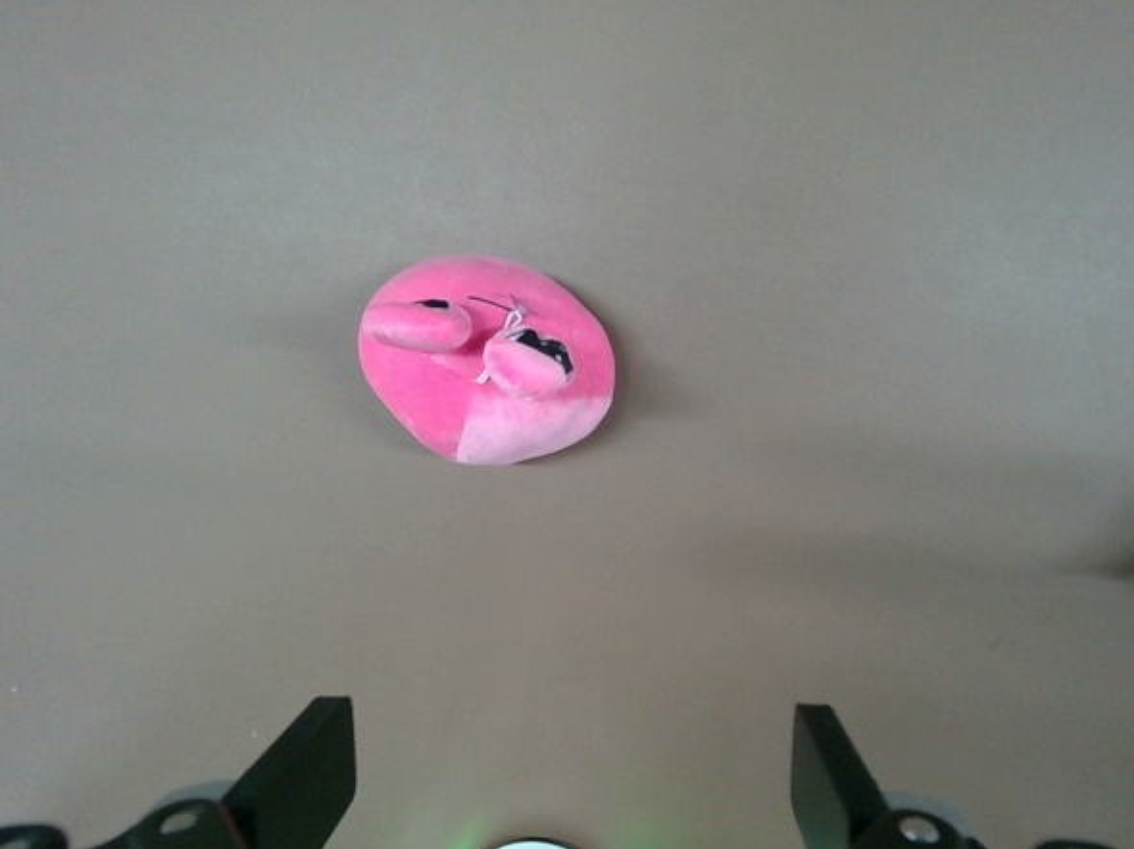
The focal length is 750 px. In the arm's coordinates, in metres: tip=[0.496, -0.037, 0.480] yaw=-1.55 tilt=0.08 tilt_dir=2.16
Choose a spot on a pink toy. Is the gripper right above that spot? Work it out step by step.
Pink toy: pixel (481, 354)
Going straight down, the gripper lands at: (648, 468)
Gap right in the image ≈ -0.099 m
Gap up in the image ≈ 0.095 m
Image right, in the arm's axes = (cos(yaw), sin(yaw)) = (cos(-1.55), sin(-1.55)) = (0.021, -1.000)
Image up, in the arm's axes = (-sin(yaw), cos(yaw)) = (1.000, 0.021)
Move = gap right × image right + gap up × image up = -0.099 × (0.021, -1.000) + 0.095 × (1.000, 0.021) = (0.093, 0.101) m
Target = tip + move = (0.496, -0.037) + (0.093, 0.101) = (0.589, 0.064) m
Length of the move = √(0.093² + 0.101²) = 0.137 m
Lined up (within 0.02 m)? 0.137 ≥ 0.02, so no
